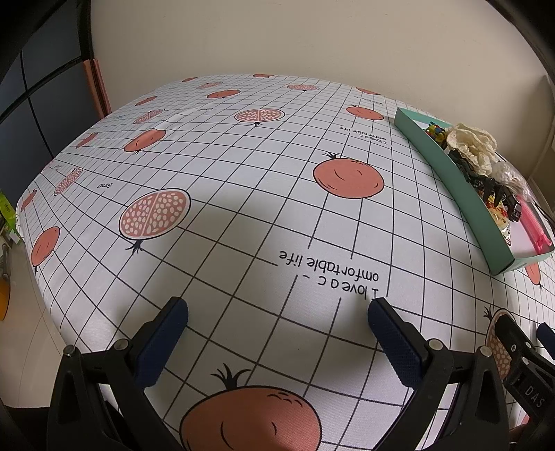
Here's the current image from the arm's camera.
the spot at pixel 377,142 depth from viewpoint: 9 in.
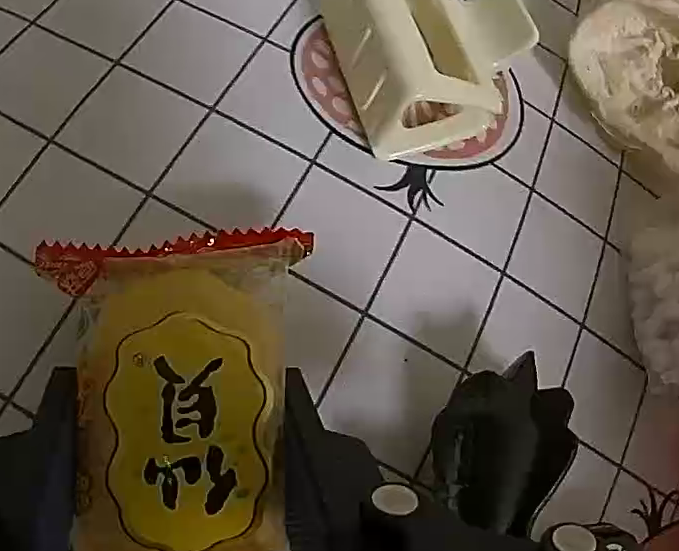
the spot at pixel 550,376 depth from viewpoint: 6 in.
